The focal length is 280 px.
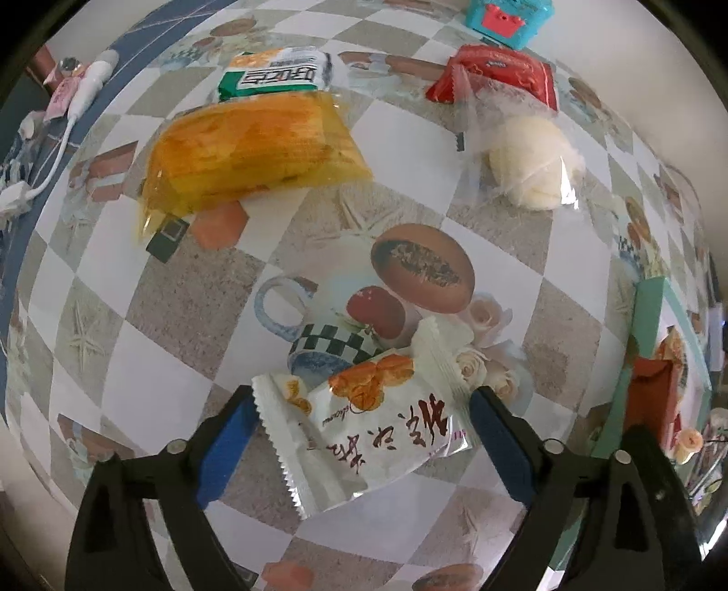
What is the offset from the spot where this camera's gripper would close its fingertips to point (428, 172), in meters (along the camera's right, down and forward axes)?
(0.036, -0.110, 0.004)

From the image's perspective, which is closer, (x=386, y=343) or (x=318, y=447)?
(x=318, y=447)

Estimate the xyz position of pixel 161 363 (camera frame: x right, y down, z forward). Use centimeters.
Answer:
(-10.1, 2.5, 11.2)

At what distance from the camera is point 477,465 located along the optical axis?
12.2cm

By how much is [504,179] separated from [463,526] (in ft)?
0.629

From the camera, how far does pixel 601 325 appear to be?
0.138m

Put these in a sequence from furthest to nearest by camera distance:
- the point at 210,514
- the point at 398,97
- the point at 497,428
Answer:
the point at 398,97 → the point at 210,514 → the point at 497,428

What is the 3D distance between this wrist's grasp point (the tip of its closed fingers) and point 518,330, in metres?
0.086

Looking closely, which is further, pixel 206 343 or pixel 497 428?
pixel 206 343

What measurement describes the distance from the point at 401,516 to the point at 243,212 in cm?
17.4

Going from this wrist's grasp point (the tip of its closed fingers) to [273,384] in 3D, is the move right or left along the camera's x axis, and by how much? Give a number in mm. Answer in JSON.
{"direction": "left", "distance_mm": 34}

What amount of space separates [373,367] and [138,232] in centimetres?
14.8

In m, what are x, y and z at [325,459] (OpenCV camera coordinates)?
(-0.014, 0.057, 0.096)

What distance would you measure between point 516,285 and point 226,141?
0.151 metres

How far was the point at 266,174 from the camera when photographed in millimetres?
97

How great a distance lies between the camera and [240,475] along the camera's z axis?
0.363 feet

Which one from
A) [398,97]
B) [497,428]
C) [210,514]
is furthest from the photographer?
[398,97]

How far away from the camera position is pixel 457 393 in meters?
0.112

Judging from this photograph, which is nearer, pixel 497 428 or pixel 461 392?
pixel 497 428

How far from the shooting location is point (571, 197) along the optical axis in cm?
11.0

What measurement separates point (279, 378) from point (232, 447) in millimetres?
34

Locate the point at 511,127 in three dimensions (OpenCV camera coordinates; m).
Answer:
(0.073, -0.092, 0.102)

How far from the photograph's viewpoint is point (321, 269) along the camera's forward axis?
124 mm

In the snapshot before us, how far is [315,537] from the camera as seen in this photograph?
0.110 metres

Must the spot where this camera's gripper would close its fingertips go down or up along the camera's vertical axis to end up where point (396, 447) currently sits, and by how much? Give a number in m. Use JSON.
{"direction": "down", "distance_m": 0.018}

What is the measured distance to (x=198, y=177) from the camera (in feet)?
0.278

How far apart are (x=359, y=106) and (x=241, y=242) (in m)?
0.108
